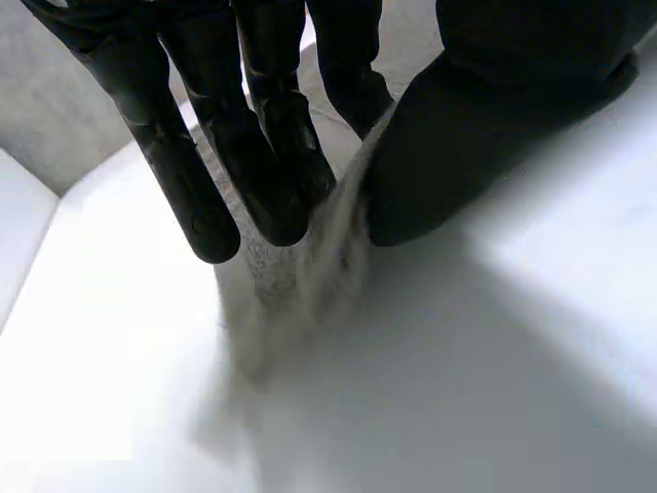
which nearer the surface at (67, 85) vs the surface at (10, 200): the surface at (10, 200)
